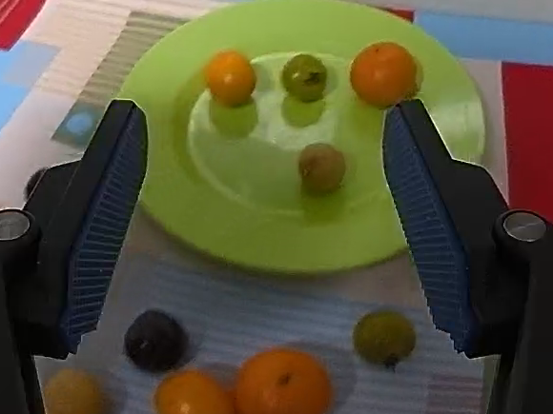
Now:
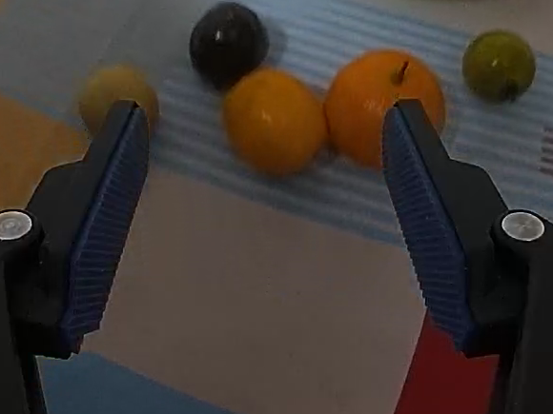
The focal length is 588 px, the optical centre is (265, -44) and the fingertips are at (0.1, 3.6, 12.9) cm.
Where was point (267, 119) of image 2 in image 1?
[187, 411]
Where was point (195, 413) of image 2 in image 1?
out of view
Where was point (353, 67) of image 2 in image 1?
[255, 360]
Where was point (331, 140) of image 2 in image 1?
out of view
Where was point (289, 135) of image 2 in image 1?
out of view
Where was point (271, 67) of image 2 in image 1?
[188, 365]
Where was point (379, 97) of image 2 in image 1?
[272, 391]
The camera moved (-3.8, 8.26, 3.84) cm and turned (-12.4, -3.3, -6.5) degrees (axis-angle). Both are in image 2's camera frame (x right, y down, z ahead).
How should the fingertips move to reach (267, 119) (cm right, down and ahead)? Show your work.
Match in image 1: (187, 411)
Lens distortion: too large to triangulate
Estimated depth: about 17.5 cm
Right of the camera: about 0.1 cm
Down from the camera: about 5.0 cm
Offset = (right, down, depth) - fingertips = (0.1, 5.0, 17.5) - (0.1, 3.6, 12.9) = (0.0, 1.4, 4.6) cm
Between the fingers? no
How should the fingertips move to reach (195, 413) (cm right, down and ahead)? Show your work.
Match in image 1: out of view, so can't triangulate
Estimated depth: about 12.7 cm
Right of the camera: about -1.9 cm
Down from the camera: about 12.8 cm
Offset = (right, down, depth) - fingertips = (-1.9, 12.8, 12.7) - (0.1, 3.6, 12.9) = (-2.0, 9.2, -0.2) cm
Between the fingers? no
